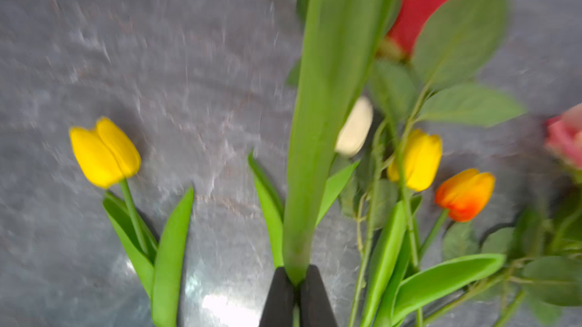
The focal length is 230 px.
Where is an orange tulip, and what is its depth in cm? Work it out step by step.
Pixel: (463, 193)
Edge pixels: (449, 209), (486, 172)
Size in pixels = √((486 − 449)² + (209 − 172)²) = 52 px
True size ≈ 4.1 cm
Depth = focal length × true size / size in pixels = 230 × 4.1 / 52 = 18.1 cm
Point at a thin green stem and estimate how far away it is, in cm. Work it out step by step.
Pixel: (123, 183)
Edge pixels: (122, 179), (146, 256)
Size in pixels = √((146 − 122)² + (256 − 179)²) = 81 px
True size ≈ 5.8 cm
Depth = focal length × true size / size in pixels = 230 × 5.8 / 81 = 16.5 cm
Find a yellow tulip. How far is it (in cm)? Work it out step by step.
Pixel: (107, 154)
Edge pixels: (93, 128), (119, 180)
Size in pixels = √((119 − 93)² + (180 − 128)²) = 58 px
True size ≈ 3.9 cm
Depth = focal length × true size / size in pixels = 230 × 3.9 / 58 = 15.5 cm
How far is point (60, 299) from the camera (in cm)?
18.0
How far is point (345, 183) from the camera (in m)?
0.184
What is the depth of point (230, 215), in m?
0.195
